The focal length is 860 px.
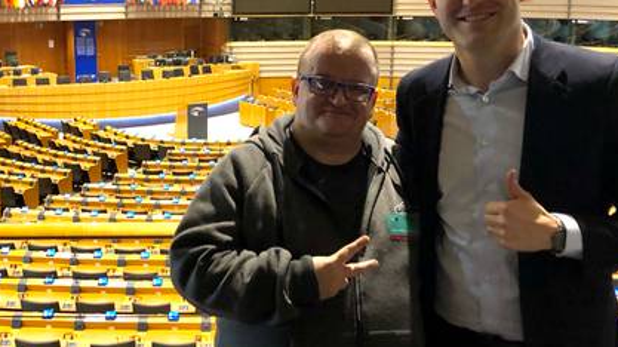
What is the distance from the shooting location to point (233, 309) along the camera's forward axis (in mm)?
1972

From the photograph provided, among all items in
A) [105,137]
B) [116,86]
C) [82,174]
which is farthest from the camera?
[116,86]

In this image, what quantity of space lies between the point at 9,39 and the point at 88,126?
28.6 feet

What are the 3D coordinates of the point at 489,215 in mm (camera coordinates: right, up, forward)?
(408, -96, 1992)

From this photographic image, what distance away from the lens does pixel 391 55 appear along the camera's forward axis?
2972 centimetres

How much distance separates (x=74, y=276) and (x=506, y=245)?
295 inches

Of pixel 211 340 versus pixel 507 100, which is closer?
pixel 507 100

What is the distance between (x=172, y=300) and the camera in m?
7.86

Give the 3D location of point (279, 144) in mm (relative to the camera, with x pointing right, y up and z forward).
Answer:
(-76, 73, 2161)

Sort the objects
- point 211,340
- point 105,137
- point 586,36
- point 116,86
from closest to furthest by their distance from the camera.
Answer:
point 211,340, point 105,137, point 116,86, point 586,36

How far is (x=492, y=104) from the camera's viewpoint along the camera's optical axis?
214 centimetres

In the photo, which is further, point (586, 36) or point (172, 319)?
point (586, 36)

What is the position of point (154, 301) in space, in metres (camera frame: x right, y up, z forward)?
(-1.38, -1.15, 7.63)

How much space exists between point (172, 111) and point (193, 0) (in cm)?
489

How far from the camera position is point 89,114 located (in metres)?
23.9

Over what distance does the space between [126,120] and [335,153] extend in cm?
2299

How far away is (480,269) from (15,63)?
25.7 m

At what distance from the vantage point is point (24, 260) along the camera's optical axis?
9.40 m

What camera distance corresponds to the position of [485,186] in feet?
6.97

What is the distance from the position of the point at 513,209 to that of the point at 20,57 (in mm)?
28238

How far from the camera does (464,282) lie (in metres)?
2.18

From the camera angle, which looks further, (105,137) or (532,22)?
(532,22)

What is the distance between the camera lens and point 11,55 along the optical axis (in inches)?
1020
